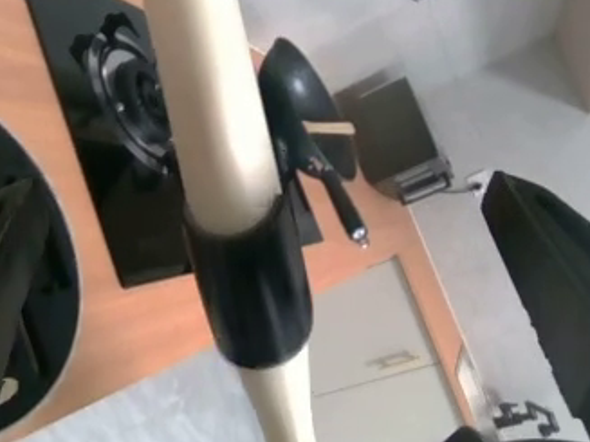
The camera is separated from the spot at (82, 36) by 2.2 ft.
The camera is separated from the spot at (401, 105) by 5.9 ft.
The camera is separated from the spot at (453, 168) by 7.2 ft.
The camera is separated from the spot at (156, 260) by 2.2 ft.
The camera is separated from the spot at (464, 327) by 7.2 ft.
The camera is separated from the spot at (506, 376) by 7.1 ft.
